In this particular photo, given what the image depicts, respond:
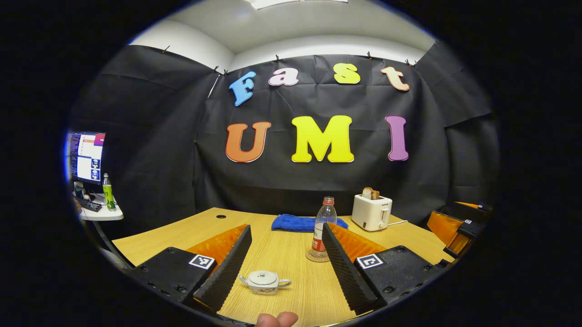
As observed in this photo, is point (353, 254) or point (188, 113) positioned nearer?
point (353, 254)

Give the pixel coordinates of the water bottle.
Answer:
[322, 230]

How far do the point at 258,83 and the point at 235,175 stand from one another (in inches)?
31.19

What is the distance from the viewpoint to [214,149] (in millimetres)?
880

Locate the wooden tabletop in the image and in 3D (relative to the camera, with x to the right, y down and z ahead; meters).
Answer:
(291, 254), at (0.007, 0.308, 0.374)

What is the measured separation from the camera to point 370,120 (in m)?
0.702

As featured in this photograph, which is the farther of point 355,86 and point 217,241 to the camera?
point 355,86

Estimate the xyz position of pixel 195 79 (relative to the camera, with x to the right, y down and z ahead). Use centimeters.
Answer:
(-76.2, -81.5, 78.4)

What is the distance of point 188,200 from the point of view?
2.629 ft

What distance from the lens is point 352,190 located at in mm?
703

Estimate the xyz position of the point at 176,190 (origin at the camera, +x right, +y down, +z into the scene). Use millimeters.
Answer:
(-731, 174, 726)

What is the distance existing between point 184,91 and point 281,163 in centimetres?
96.3

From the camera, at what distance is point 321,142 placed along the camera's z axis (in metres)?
0.763

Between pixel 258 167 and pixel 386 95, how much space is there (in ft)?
3.200

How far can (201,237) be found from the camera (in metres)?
0.395

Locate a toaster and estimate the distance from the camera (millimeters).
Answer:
(371,211), 483 millimeters

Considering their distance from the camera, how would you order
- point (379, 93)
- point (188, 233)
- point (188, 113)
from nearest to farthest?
point (188, 233), point (379, 93), point (188, 113)

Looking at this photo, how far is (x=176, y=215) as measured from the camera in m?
0.691

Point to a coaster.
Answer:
(317,260)

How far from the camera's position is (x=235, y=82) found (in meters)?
0.945

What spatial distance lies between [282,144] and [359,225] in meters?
0.628

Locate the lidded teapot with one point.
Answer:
(264,282)

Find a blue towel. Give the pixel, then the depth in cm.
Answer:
(295, 223), 59.6 cm
